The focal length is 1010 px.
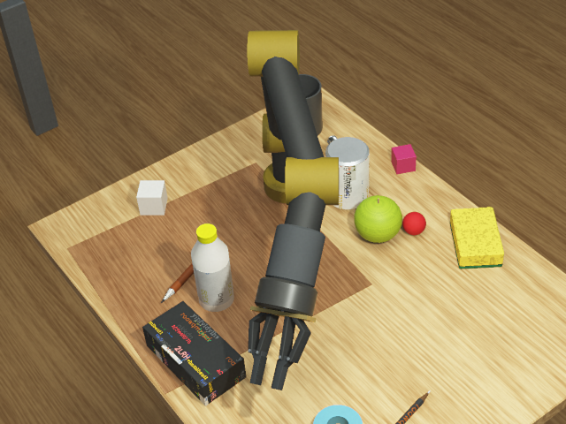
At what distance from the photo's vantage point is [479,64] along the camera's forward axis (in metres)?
3.550

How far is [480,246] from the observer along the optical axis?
5.341 ft

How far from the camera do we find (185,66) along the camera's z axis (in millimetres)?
3630

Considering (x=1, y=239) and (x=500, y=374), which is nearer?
(x=500, y=374)

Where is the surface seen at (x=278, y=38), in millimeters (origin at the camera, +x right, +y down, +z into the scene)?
(-7, -251, 1453)

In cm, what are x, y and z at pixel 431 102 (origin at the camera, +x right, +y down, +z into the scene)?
(50.2, -37.0, 340.9)

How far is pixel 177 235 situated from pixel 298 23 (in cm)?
220.9

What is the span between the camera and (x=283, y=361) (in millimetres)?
1335

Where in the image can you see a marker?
(179,282)

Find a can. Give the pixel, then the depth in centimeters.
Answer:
(351, 170), 168.2 centimeters

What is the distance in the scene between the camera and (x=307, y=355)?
60.23 inches

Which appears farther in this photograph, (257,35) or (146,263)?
(146,263)

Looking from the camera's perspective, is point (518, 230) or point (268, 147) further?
point (518, 230)

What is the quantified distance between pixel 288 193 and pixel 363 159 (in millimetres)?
341

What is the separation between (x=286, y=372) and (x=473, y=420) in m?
0.295

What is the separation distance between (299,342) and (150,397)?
1366 mm

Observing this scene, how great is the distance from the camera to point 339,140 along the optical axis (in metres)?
1.716

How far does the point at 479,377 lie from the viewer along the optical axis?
4.870ft

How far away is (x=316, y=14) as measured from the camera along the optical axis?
3.825 meters
